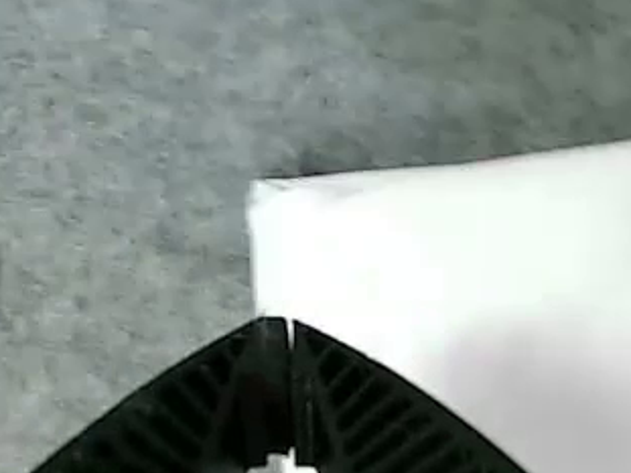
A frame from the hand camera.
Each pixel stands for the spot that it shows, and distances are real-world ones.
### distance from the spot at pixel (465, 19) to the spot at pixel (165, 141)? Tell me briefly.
Roughly 68 mm.

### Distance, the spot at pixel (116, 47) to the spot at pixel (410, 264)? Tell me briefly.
Close to 76 mm.

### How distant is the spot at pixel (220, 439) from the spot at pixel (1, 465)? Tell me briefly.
I get 120 mm.

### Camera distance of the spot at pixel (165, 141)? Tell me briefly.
Roughly 195 mm.

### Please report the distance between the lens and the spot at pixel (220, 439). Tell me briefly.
It's roughly 108 mm from the lens.

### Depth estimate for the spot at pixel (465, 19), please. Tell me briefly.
I'd say 190 mm.

